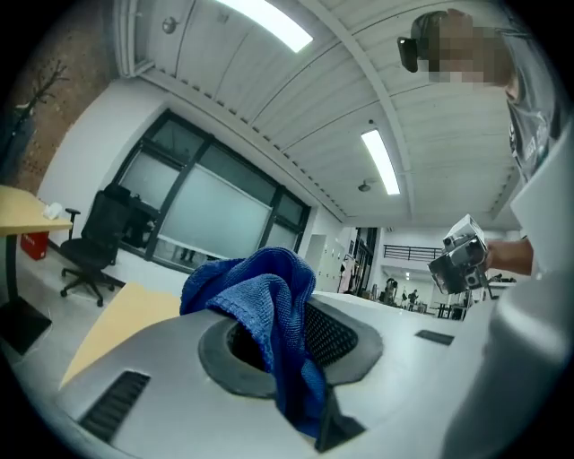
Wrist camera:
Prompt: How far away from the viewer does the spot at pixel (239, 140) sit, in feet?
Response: 6.5

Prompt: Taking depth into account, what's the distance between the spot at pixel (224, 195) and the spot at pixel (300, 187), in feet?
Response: 5.2

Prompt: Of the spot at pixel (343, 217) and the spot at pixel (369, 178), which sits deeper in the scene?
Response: spot at pixel (343, 217)

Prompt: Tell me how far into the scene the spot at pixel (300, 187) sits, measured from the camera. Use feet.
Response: 9.5

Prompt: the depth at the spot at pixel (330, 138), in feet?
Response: 5.9

